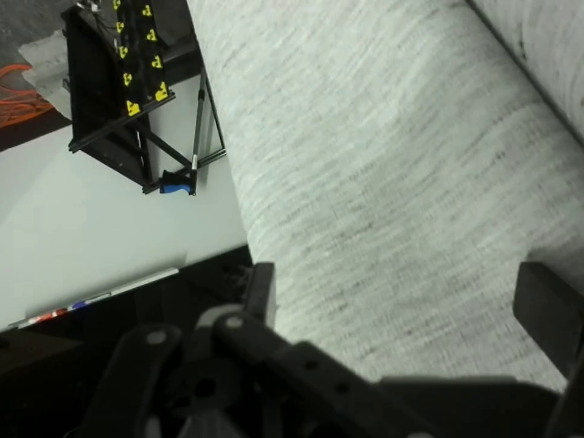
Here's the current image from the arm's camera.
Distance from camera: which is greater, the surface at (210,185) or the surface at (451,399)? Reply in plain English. Ranking the surface at (210,185) and the surface at (451,399) by depth, the farther comes out as the surface at (210,185).
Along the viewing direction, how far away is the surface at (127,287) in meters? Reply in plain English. In this image, the depth of the surface at (127,287) is roughly 1.68 m.
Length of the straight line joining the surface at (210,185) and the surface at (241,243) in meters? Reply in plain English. Measured point to point, the surface at (210,185) and the surface at (241,243) are 0.29 m apart.
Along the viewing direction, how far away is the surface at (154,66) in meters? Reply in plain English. From where the picture was taken, the surface at (154,66) is about 1.46 m away.
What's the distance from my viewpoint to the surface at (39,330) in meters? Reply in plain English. The photo places the surface at (39,330) at a depth of 1.74 m.
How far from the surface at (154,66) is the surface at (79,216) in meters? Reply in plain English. In the real scene, the surface at (79,216) and the surface at (154,66) are separated by 0.77 m, point to point.
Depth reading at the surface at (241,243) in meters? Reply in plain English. By my estimate, the surface at (241,243) is 1.62 m from the camera.
